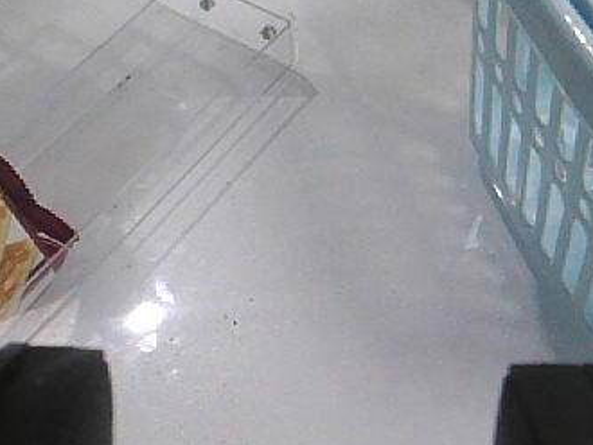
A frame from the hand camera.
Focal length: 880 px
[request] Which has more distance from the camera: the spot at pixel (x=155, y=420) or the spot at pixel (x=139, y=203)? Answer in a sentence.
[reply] The spot at pixel (x=139, y=203) is the more distant one.
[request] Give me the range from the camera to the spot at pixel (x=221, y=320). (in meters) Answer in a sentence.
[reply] That's 0.420 m.
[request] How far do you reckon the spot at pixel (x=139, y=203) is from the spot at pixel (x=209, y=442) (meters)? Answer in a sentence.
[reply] That's roughly 0.137 m.
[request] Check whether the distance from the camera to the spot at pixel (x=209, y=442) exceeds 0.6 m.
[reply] No
